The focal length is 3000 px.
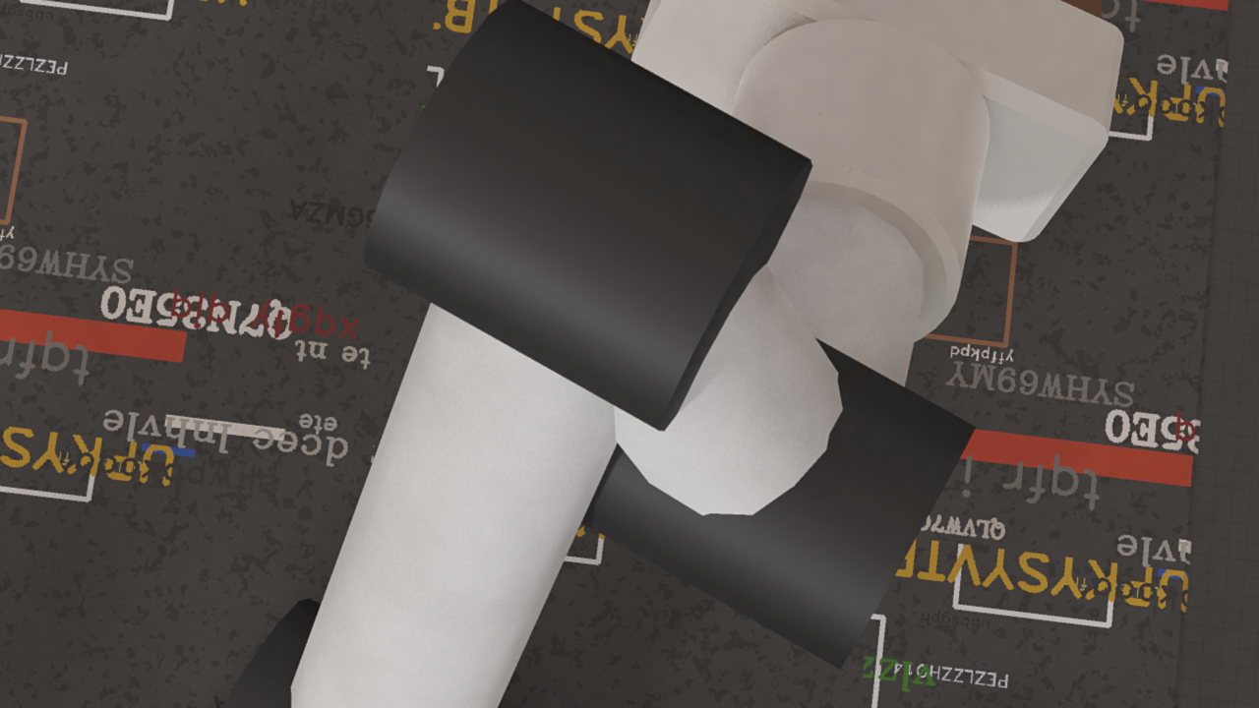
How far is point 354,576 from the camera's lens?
725mm

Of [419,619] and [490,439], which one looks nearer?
[490,439]

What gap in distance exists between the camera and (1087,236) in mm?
1033

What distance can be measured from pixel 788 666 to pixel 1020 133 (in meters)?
0.254

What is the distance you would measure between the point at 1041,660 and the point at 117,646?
1.006ft

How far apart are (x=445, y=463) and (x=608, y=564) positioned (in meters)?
0.327

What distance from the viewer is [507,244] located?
2.039ft

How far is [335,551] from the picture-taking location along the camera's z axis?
1000 millimetres

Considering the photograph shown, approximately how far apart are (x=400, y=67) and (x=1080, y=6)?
279 millimetres

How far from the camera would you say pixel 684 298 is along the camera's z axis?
2.021ft

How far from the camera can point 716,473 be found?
683mm

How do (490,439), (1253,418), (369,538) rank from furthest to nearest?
(1253,418)
(369,538)
(490,439)

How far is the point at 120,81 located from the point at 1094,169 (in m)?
0.339

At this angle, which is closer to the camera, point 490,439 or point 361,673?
point 490,439

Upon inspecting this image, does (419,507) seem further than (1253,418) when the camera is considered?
No

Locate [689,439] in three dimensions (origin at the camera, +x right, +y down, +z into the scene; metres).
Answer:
(0.013, 0.019, 0.672)

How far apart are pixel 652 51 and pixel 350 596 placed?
0.182 m

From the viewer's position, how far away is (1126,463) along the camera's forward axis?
101.4 centimetres

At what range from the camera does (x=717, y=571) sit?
0.706 metres

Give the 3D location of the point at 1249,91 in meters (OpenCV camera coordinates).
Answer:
(0.421, -0.178, 2.035)

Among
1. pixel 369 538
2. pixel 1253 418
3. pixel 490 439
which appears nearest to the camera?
pixel 490 439

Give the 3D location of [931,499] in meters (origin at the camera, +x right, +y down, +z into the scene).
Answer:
(0.070, 0.034, 0.692)

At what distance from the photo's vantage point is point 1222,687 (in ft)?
6.358
